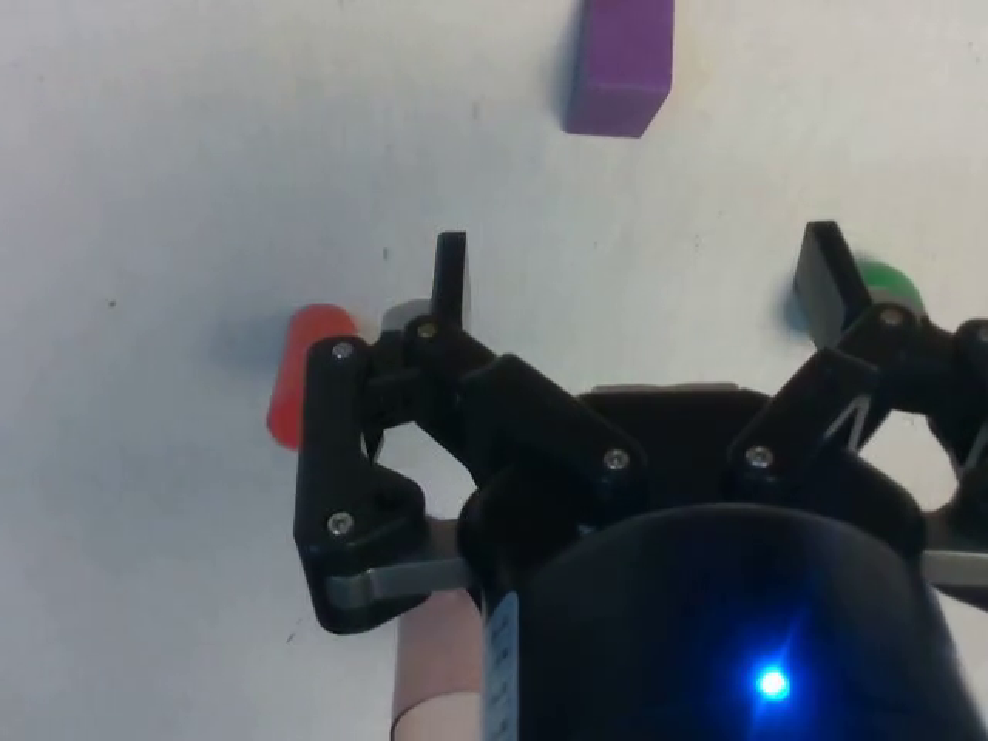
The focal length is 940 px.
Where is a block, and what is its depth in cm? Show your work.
Location: (622, 85)
Edges: (578, 63), (670, 71)
Size in the image = sqrt((670 - 578)**2 + (71 - 63)**2) = 92 px
Real size ~ 3.0 cm
Distance = focal length * real size / size in the image = 940 * 3.0 / 92 = 30.7 cm
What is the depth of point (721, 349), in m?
0.413
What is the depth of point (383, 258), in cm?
37.8
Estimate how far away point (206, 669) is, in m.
0.535
